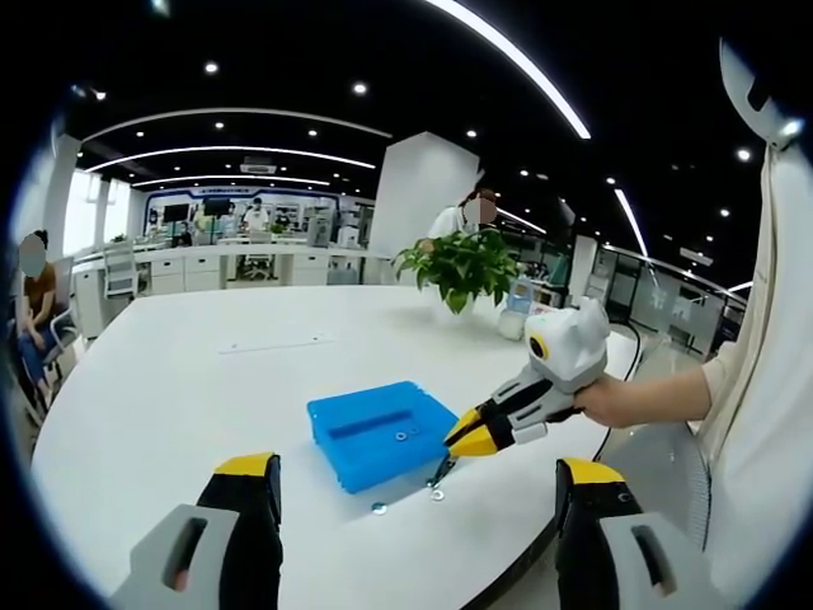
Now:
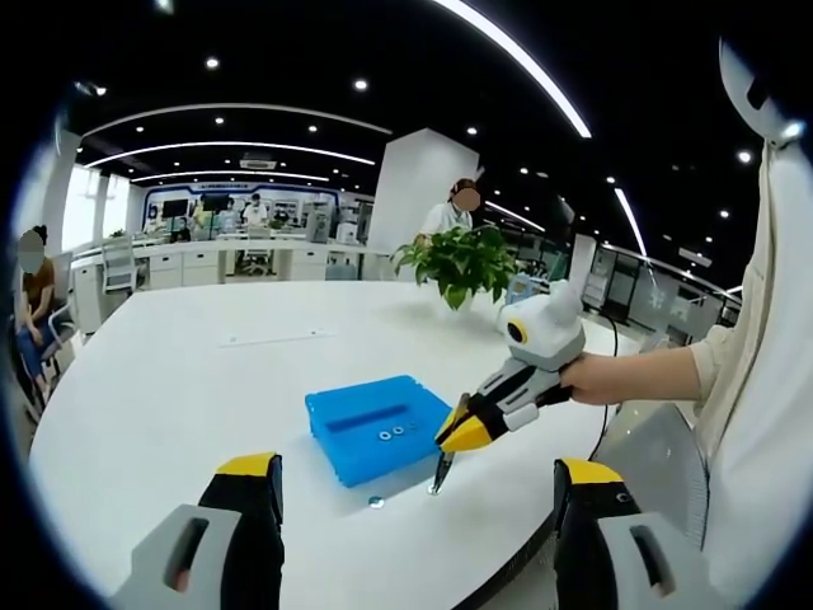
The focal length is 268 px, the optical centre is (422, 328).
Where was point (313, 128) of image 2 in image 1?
[313, 133]
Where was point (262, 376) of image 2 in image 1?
[264, 383]
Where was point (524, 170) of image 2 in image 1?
[523, 172]
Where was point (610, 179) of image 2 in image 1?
[610, 180]
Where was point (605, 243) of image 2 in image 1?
[606, 244]
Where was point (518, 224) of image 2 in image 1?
[519, 226]
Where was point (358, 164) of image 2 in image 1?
[359, 168]
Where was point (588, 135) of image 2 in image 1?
[588, 136]
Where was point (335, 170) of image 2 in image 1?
[336, 174]
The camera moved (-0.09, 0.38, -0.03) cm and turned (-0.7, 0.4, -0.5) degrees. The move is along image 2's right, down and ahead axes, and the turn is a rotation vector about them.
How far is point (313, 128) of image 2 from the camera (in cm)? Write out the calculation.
In image 1: (313, 133)
Lens distortion: too large to triangulate
Estimated depth ≈ 317.4 cm
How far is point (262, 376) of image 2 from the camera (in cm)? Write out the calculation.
In image 1: (264, 383)
Lens distortion: too large to triangulate
Estimated depth ≈ 39.7 cm
